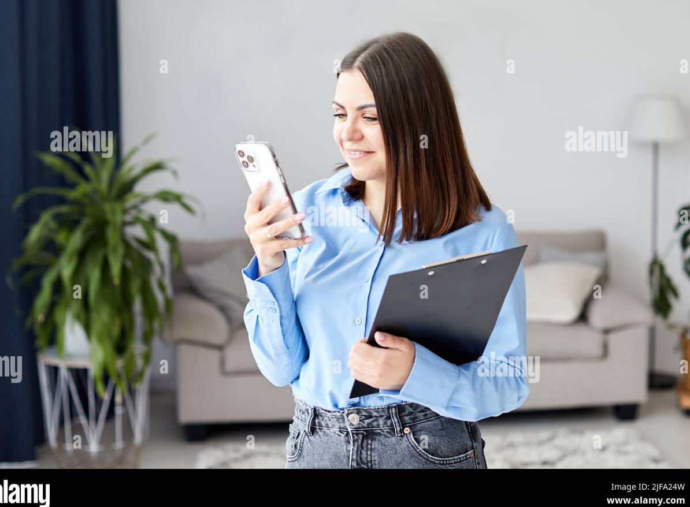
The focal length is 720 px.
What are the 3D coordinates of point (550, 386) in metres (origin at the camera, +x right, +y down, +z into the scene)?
(0.87, 0.56, 3.05)

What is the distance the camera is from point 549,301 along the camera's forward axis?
10.3 feet

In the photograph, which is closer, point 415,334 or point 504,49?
point 415,334

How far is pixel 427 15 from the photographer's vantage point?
12.1 feet

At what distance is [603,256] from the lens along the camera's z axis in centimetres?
345

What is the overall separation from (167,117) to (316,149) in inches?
30.3

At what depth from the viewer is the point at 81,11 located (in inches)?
126

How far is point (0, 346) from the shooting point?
8.61 feet

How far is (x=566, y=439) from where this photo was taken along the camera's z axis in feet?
9.52

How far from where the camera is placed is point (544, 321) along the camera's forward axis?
3.14 meters

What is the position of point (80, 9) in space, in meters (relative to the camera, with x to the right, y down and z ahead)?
(-1.19, -1.10, 3.21)

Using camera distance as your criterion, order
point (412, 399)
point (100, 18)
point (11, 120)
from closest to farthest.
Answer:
point (412, 399) < point (11, 120) < point (100, 18)

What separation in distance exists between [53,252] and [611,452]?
7.73 ft

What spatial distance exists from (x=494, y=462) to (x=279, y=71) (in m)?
2.15

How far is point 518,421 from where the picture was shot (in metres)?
3.14

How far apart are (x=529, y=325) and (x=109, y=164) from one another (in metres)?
1.86

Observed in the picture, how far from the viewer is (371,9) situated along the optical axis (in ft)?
11.9

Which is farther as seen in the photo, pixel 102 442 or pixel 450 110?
pixel 102 442

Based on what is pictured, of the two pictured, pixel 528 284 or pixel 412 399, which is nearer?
pixel 412 399

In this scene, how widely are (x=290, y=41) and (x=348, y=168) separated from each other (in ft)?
9.20

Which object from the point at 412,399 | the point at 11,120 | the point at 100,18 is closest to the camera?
the point at 412,399

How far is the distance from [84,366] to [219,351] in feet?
1.81

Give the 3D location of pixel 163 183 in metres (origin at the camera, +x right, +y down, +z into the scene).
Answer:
(-0.93, -0.36, 3.68)
